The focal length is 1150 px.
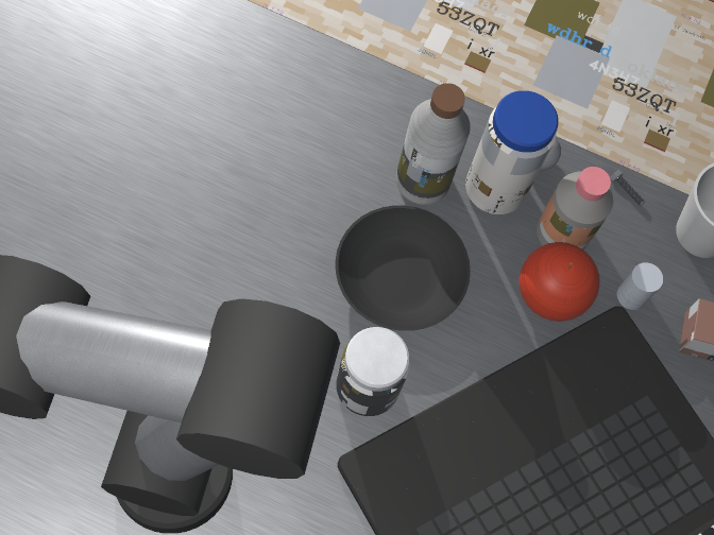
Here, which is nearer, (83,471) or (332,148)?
(83,471)

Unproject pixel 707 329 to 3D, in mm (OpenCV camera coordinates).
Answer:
(338, 60, 1117)

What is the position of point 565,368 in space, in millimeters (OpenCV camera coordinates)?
(202, 98, 1120)

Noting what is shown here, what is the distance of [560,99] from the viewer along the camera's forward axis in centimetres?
200.4

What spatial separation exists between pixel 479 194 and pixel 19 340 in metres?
0.540

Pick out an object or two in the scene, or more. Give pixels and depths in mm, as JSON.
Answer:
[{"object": "bottle", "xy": [577, 208], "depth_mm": 1097}, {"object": "bowl", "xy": [403, 268], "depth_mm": 1154}]

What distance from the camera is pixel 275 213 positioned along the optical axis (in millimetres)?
1169

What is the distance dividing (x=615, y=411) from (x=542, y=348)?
0.091 meters

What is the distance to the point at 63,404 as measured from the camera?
107.5 centimetres

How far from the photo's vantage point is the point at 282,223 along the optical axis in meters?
1.165

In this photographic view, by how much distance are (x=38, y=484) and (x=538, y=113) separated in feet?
1.870

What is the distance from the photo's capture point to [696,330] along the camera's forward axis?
111.6 cm

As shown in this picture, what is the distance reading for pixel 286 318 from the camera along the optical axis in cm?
71.4

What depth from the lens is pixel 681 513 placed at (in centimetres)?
107.4

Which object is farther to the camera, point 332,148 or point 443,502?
point 332,148

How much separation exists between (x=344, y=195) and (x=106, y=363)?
48.3 centimetres

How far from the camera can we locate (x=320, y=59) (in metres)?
1.243
